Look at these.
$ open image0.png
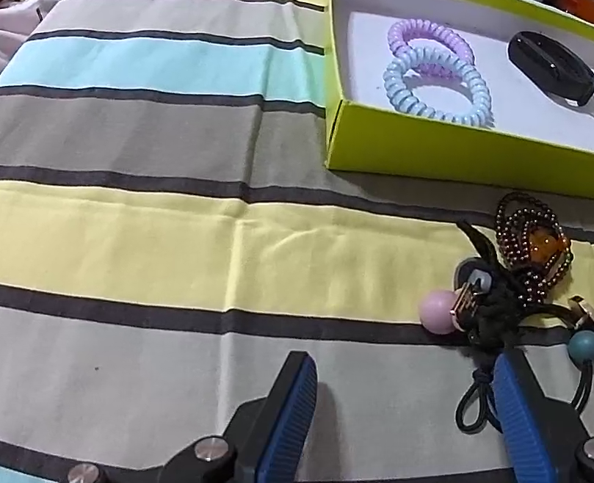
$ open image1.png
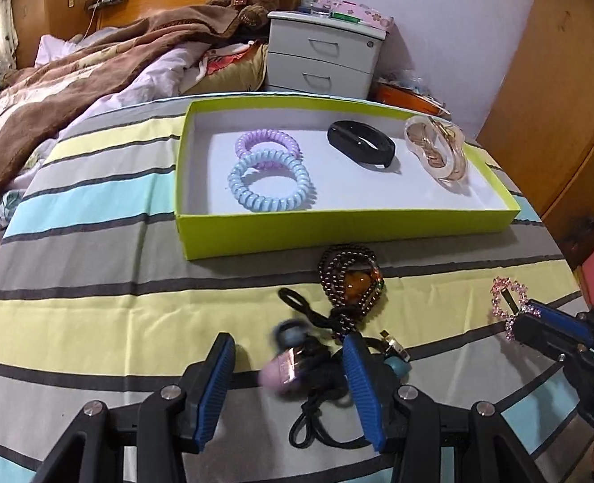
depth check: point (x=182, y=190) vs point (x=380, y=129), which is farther point (x=380, y=129)
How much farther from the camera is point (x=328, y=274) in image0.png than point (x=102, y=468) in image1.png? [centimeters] 11.5 cm
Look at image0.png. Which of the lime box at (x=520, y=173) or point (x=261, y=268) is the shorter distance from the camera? point (x=261, y=268)
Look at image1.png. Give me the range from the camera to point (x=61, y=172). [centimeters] 18.2 cm
